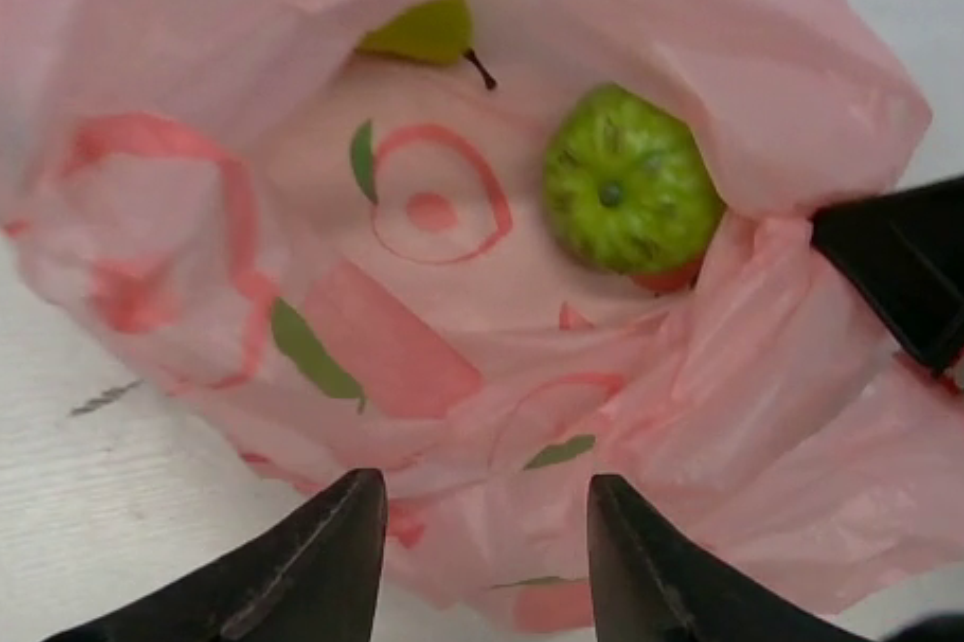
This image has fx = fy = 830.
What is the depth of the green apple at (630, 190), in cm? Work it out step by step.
Physical span ≈ 7.2 cm
Edges: (550, 144), (711, 238)
Span in the image = √((711 − 550)² + (238 − 144)²) = 186 px
Depth = focal length × physical span / span in the image = 830 × 7.2 / 186 = 32.1 cm
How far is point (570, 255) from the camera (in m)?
0.351
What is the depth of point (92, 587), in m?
0.287
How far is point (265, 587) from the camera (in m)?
0.090
